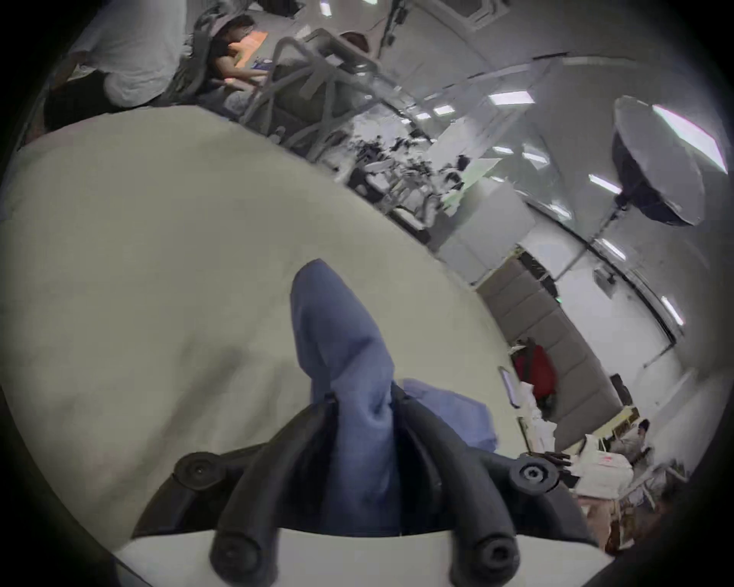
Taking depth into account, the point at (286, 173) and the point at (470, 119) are 6.22 m apart.
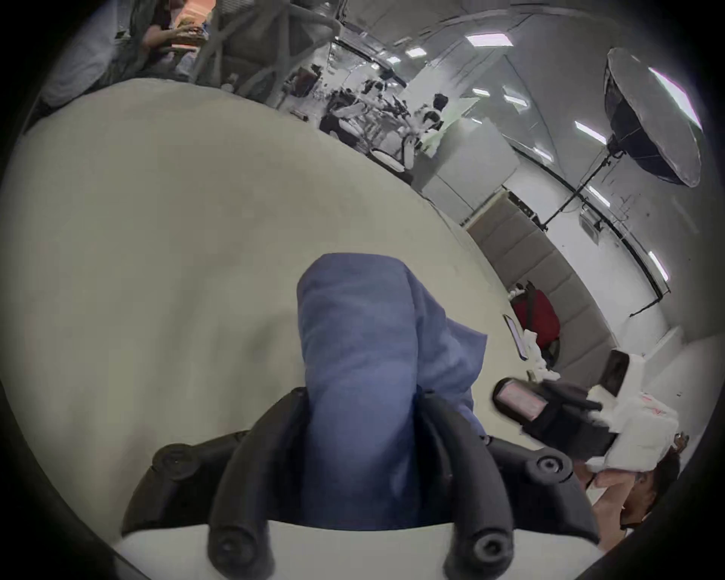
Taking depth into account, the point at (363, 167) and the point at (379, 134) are 3.18 m apart.
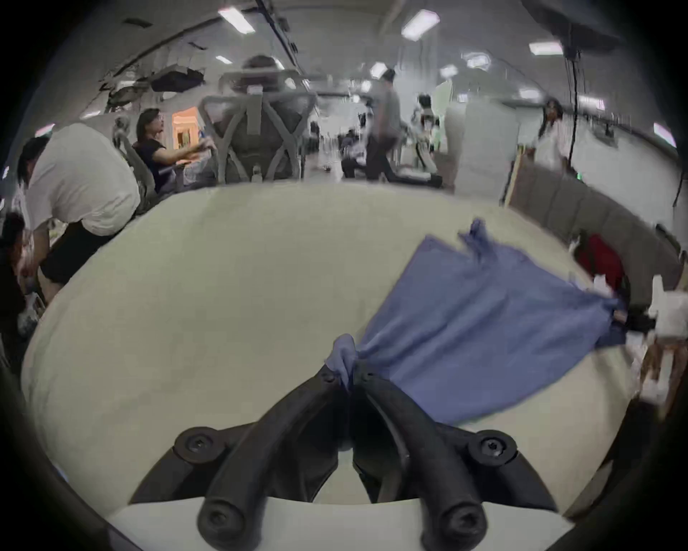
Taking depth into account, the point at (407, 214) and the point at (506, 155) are 3.25 m apart.
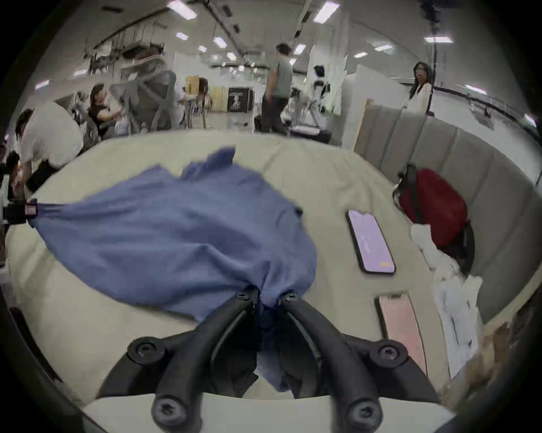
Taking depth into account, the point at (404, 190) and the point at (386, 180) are 0.22 m apart.
